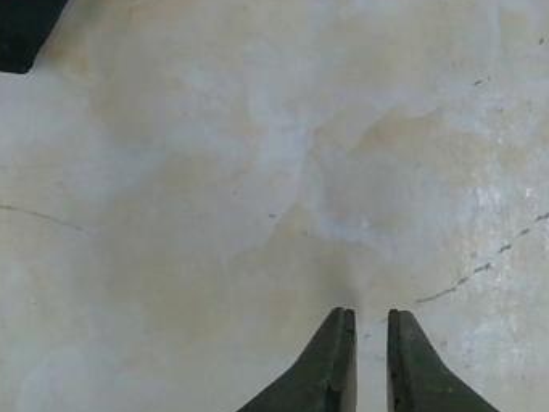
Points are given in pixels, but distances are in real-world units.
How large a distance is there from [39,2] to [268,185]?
58mm

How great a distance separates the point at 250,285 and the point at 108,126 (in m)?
0.046

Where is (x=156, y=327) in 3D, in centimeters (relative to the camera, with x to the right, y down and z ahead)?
(-2.6, 2.8, 16.1)

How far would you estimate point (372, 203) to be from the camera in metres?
0.161

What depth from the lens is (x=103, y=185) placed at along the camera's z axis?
0.157 m

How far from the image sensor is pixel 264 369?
16.4cm

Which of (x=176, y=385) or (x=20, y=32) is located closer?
(x=20, y=32)

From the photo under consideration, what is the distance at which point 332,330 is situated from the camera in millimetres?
128

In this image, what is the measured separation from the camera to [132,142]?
156 mm

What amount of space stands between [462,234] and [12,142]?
10.2cm

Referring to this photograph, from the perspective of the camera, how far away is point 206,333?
162 millimetres

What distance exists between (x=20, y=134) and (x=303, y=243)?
0.064 metres

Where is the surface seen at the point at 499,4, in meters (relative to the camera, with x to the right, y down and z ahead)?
(0.052, -0.047, 0.157)

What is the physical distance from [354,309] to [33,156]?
3.08 inches

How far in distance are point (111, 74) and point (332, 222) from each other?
5.7 centimetres

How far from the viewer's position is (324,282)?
16.3 centimetres

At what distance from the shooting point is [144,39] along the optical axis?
0.503 ft

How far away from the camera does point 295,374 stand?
104mm

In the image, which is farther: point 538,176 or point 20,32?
point 538,176

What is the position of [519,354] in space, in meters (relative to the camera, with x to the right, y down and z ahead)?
(0.062, 0.038, 0.168)
